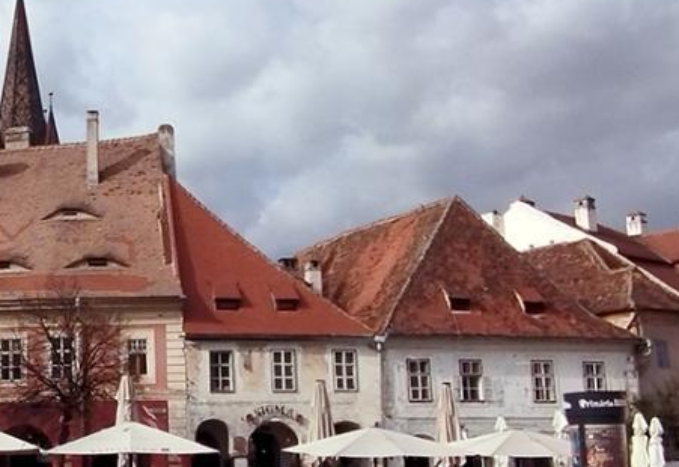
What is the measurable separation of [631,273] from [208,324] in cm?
1840

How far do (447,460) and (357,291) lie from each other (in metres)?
14.4

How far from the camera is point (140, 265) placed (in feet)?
134

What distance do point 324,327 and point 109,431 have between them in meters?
14.8

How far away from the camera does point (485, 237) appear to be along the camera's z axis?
46.0 m

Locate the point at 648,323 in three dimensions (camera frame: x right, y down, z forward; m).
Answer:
(11.79, 3.43, 46.65)

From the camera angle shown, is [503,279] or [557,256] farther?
[557,256]

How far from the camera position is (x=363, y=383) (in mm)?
40555

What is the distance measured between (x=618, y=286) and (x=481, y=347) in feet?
29.0

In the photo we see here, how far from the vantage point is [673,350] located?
47.8m

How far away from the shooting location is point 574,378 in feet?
141

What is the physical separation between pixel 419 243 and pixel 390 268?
142 centimetres

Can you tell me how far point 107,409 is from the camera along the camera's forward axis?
37849mm

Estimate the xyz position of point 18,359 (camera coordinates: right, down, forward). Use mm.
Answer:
(-10198, 3998, 38552)

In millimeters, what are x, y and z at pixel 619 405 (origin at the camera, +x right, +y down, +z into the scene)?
(5195, 3200, 22593)

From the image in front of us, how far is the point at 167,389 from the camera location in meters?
38.8

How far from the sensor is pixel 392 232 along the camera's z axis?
48.2 m

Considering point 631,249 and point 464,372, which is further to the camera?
point 631,249

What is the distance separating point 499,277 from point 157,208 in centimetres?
1258

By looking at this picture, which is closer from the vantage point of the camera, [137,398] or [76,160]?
[137,398]

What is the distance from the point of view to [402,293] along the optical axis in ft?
138
